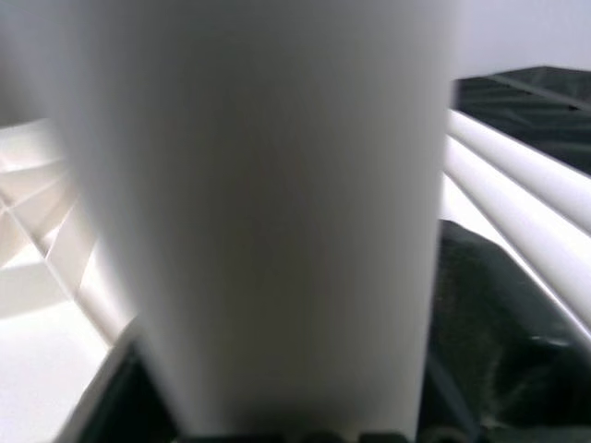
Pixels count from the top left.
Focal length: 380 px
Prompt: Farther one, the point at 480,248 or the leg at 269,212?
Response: The point at 480,248

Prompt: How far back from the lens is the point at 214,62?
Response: 35 mm

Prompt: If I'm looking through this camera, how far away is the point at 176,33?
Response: 35 mm

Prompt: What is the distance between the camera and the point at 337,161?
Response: 40 mm

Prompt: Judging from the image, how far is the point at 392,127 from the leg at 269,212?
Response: 17 mm

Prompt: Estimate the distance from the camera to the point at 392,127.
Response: 41 mm

